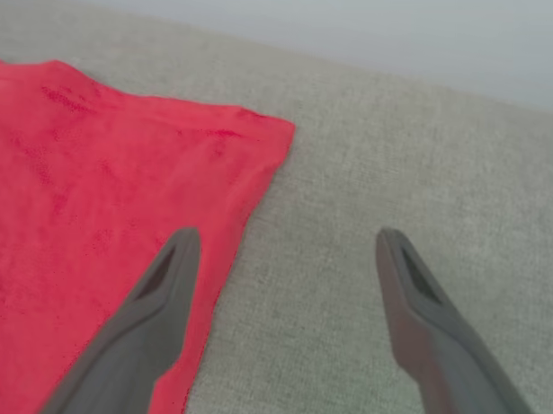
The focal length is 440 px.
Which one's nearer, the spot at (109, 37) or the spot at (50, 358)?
Looks like the spot at (50, 358).
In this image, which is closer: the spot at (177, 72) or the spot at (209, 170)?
The spot at (209, 170) is nearer.
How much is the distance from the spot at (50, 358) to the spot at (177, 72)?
The distance is about 17.3 centimetres.
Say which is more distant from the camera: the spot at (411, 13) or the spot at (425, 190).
The spot at (411, 13), by depth.
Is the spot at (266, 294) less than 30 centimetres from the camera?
Yes
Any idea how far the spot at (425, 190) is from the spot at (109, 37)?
About 22.5 centimetres, straight-line.
